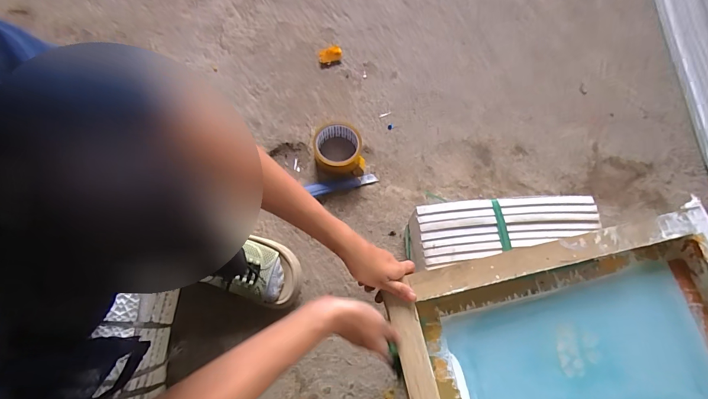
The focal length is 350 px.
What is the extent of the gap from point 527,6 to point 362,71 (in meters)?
0.416

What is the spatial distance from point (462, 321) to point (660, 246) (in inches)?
12.46

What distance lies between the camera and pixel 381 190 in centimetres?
67.1

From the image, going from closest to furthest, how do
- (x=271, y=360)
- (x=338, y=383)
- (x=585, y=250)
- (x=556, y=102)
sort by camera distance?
(x=271, y=360) → (x=585, y=250) → (x=338, y=383) → (x=556, y=102)

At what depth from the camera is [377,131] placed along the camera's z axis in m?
0.708

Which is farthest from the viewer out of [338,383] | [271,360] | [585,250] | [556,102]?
[556,102]

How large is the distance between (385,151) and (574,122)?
15.56 inches

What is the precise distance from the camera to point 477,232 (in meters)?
0.513

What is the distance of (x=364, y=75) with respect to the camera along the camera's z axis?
744 mm

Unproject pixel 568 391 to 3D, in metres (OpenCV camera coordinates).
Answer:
(0.277, 0.247, 0.450)

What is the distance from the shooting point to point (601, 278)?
19.31 inches

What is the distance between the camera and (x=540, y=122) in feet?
2.311

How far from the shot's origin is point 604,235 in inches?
18.75

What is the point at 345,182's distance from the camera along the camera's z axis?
0.669m

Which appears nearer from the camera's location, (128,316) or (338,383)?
(128,316)

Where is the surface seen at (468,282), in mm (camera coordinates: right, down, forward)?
(150, 108, 454)

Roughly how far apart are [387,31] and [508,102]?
1.007ft

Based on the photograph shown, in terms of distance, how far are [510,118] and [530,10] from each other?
11.36 inches

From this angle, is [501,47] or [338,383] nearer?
[338,383]

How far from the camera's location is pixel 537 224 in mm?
518

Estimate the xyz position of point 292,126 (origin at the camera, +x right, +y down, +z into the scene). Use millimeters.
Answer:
(-125, -149, 708)

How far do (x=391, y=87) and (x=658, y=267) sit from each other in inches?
21.48

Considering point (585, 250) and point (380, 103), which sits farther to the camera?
point (380, 103)
